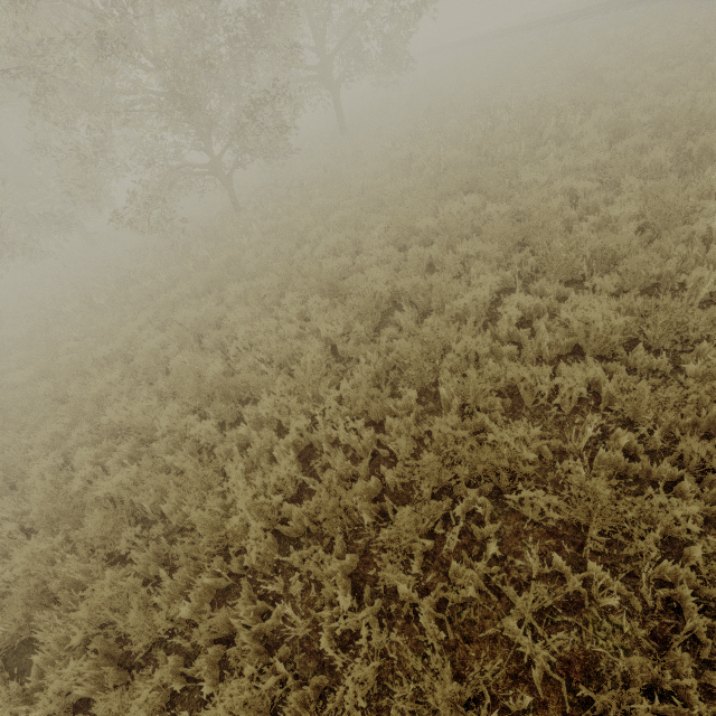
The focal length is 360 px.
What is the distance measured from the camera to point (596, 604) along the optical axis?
2846mm

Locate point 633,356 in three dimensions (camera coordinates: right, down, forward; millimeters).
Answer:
(3187, -19, 4137)

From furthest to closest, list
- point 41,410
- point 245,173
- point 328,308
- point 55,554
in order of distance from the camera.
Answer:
point 245,173 > point 41,410 > point 328,308 > point 55,554

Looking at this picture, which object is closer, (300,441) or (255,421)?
(300,441)

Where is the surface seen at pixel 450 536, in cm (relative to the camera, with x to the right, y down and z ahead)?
(84, 163, 327)

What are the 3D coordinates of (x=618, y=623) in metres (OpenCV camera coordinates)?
(1.98, 2.03, 2.73)

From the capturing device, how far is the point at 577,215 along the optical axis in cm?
671

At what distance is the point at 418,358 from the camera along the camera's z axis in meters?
4.73

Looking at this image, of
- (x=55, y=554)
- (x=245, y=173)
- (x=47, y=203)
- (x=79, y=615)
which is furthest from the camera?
(x=245, y=173)

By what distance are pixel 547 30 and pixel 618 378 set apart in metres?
25.0

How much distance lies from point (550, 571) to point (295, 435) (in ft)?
10.1

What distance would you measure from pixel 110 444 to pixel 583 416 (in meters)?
7.36

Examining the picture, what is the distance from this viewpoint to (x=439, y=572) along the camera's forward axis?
133 inches

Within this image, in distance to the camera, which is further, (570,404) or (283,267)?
(283,267)

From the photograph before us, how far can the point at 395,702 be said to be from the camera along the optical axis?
2820 mm

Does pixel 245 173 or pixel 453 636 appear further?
pixel 245 173

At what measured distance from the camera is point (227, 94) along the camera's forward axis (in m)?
13.6

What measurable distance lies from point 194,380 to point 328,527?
3.75 metres

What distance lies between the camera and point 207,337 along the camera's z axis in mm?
7457

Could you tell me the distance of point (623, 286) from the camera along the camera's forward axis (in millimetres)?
4906

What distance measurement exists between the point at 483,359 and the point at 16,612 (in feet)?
20.3

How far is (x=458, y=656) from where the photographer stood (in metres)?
2.89
